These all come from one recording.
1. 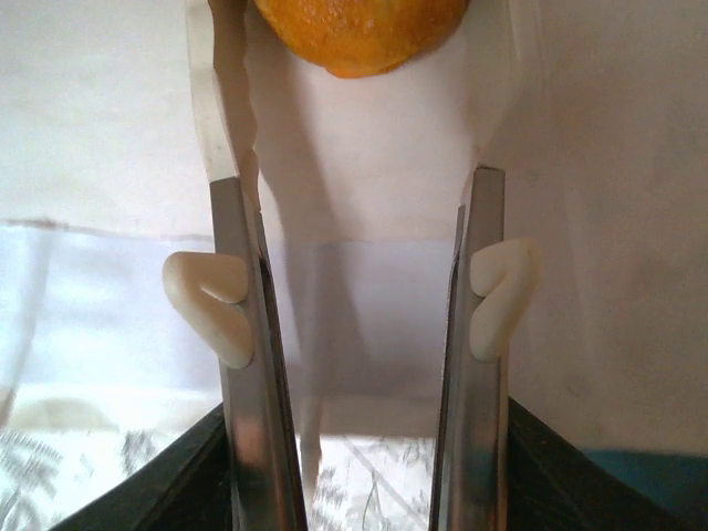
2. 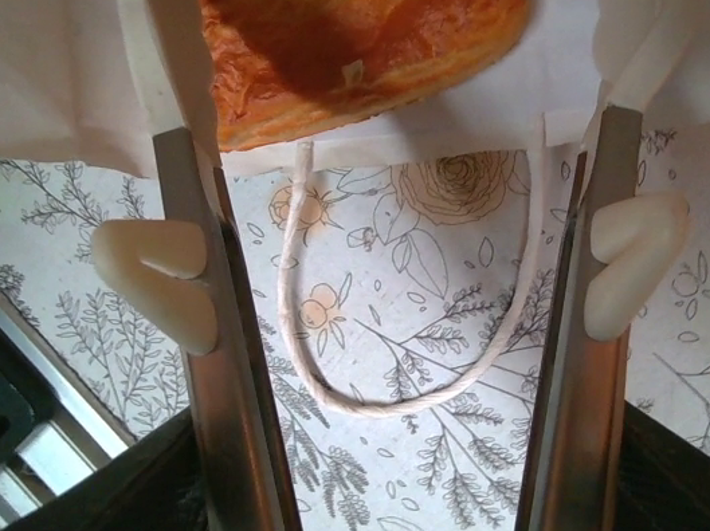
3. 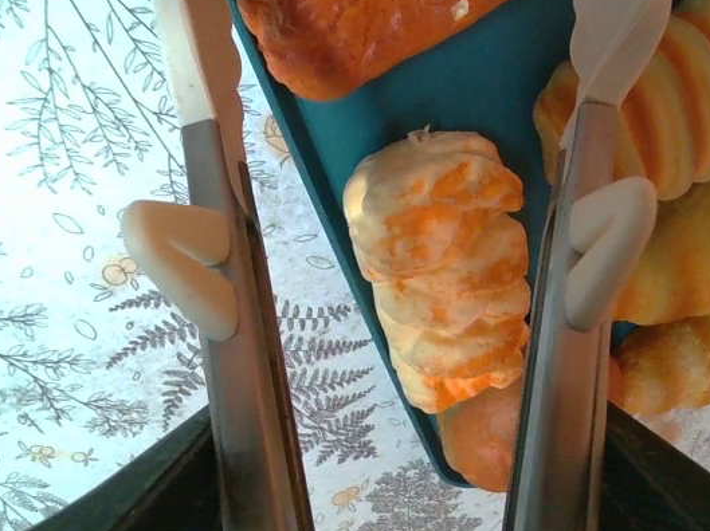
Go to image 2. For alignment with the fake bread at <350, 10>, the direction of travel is left.
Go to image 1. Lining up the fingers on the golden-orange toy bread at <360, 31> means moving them 0 centimeters left and 8 centimeters up.
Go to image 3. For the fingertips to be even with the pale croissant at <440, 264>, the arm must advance 8 centimeters.
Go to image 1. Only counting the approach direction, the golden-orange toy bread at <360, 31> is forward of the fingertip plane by 9 centimeters.
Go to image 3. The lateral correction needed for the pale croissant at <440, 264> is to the right.
